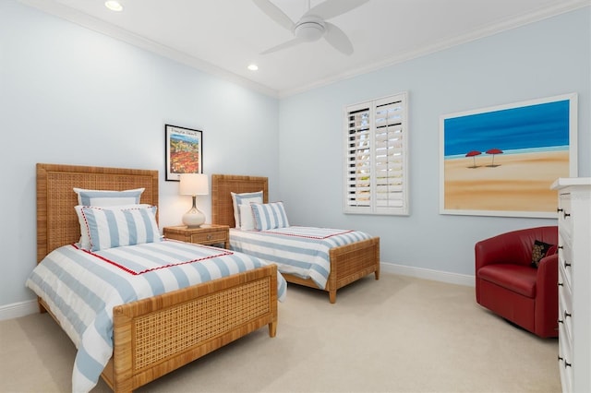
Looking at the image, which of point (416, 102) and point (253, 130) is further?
point (253, 130)

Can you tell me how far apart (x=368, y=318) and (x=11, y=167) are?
138 inches

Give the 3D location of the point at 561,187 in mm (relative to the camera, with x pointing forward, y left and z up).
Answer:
(1382, -1180, 39)

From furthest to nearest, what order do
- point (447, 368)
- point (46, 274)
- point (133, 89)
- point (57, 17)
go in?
point (133, 89)
point (57, 17)
point (46, 274)
point (447, 368)

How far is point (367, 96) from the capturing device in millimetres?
4551

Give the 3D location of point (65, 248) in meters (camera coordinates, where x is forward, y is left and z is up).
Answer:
(2.86, 2.11, -0.48)

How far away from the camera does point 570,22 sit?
10.2ft

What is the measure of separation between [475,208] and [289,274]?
2.29 meters

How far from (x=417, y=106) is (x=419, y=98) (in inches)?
4.2

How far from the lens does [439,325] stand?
268 cm

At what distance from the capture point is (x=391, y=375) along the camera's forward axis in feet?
6.41

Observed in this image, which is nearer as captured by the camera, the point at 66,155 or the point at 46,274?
the point at 46,274

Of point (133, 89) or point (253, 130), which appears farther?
point (253, 130)

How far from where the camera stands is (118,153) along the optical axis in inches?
140

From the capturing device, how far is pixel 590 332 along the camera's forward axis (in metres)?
1.18

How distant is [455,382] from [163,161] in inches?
147

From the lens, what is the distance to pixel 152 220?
10.2 ft

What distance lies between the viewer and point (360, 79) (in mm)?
4621

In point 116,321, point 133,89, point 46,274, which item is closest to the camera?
point 116,321

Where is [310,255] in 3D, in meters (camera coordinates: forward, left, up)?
(3.33, -0.16, -0.63)

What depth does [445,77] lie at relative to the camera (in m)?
3.87

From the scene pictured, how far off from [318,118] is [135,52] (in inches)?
107

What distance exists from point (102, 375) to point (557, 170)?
4.13 metres
